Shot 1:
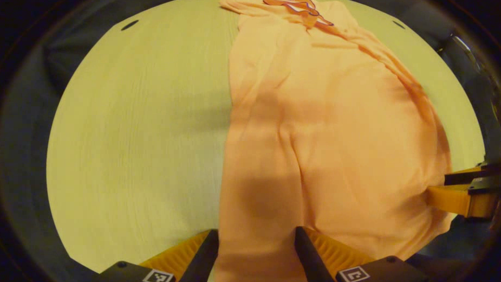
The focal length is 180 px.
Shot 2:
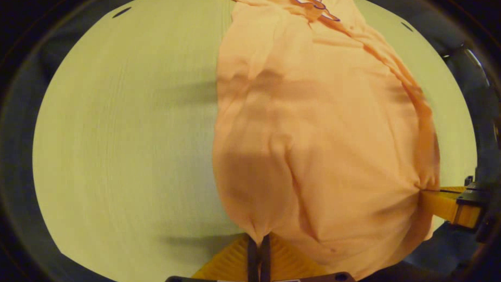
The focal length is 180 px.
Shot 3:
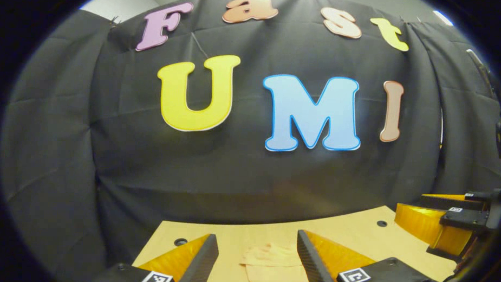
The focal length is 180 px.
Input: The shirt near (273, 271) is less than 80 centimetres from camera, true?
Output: Yes
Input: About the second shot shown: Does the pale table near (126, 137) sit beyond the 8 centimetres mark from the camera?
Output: Yes
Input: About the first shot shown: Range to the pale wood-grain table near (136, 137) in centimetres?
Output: 16.8 centimetres
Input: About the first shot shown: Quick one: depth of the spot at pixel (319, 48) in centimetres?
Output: 19.7 centimetres
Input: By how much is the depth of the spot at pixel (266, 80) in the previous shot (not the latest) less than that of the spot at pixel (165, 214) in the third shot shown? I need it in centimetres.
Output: 54.1 centimetres
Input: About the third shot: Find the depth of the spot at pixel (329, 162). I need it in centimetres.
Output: 69.7 centimetres
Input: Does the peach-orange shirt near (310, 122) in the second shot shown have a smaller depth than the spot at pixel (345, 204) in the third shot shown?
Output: Yes
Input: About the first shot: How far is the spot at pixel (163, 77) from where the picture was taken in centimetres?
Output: 19.5 centimetres
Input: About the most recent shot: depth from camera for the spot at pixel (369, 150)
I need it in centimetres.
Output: 69.9 centimetres
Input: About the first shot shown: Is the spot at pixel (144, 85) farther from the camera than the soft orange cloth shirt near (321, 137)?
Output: Yes
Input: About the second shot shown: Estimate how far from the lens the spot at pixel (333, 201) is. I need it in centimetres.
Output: 13.2 centimetres
